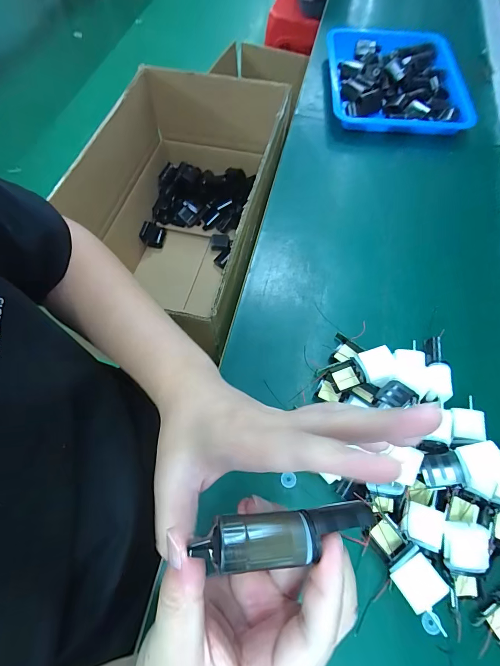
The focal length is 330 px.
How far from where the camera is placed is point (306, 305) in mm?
468

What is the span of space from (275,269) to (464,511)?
0.37 metres

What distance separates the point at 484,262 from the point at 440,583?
424 mm

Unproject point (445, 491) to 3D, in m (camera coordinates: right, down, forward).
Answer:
(0.207, 0.168, 0.348)

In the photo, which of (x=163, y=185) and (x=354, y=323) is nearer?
(x=354, y=323)

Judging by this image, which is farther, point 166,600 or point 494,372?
point 494,372

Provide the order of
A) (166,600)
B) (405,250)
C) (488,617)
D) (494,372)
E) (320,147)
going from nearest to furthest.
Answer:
(166,600), (488,617), (494,372), (405,250), (320,147)

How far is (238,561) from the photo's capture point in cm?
15.4

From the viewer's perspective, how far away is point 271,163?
0.57 meters

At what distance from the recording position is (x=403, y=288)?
0.48 metres

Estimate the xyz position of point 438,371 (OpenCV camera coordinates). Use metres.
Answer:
(0.219, 0.045, 0.382)

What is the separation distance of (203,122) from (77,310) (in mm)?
602

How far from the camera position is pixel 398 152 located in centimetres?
61.5

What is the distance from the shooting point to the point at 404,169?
59.3 cm

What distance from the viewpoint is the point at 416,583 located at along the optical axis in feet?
0.98

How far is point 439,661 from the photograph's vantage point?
0.30m

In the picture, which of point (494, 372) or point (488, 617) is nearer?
point (488, 617)

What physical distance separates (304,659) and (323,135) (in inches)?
28.67

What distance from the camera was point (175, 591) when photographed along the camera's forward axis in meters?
0.16

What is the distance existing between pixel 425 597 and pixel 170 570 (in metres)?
0.26

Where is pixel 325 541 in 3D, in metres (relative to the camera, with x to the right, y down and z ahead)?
(0.037, 0.102, 0.161)

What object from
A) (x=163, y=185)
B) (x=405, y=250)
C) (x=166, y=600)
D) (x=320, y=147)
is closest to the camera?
(x=166, y=600)

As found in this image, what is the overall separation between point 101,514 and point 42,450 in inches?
3.79
